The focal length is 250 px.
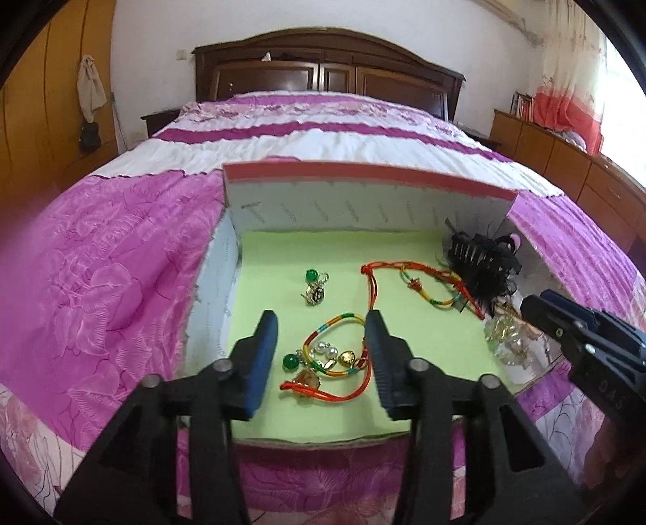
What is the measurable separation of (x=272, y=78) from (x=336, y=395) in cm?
177.7

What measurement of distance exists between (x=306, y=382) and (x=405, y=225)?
0.512 ft

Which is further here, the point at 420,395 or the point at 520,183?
the point at 520,183

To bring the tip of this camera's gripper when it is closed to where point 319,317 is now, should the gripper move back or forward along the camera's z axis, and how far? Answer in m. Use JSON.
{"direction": "forward", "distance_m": 0.040}

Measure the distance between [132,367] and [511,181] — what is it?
83.2cm

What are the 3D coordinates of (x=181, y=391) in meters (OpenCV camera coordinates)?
(-0.046, 0.045, 0.065)

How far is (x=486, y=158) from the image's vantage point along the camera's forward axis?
698 millimetres

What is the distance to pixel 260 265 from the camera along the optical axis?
0.204 meters

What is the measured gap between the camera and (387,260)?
8.47 inches

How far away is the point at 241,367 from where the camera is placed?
0.252ft

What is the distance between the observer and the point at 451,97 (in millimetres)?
1483

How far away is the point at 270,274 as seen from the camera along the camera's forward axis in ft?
0.651

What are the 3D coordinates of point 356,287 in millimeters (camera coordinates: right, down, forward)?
(29, 23, 194)

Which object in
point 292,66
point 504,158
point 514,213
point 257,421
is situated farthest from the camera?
point 292,66

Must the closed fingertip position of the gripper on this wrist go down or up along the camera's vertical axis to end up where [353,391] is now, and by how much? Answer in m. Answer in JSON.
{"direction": "down", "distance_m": 0.043}

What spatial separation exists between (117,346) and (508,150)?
2.400 meters

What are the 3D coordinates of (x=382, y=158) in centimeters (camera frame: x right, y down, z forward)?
(12.6, -19.9, 45.7)

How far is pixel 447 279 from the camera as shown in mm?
197

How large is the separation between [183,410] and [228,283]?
0.122m

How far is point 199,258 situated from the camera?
0.649ft

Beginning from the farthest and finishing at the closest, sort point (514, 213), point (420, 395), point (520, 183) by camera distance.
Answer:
point (520, 183), point (514, 213), point (420, 395)

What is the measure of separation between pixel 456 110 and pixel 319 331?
2.244 m

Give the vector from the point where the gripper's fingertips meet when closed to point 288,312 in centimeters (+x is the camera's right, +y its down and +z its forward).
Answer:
(-2.2, 0.4, 4.1)

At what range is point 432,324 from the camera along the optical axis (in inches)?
6.61

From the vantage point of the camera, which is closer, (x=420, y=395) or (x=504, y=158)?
(x=420, y=395)

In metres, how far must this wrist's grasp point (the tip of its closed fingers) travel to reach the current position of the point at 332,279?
0.070

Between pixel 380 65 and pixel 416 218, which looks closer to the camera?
pixel 416 218
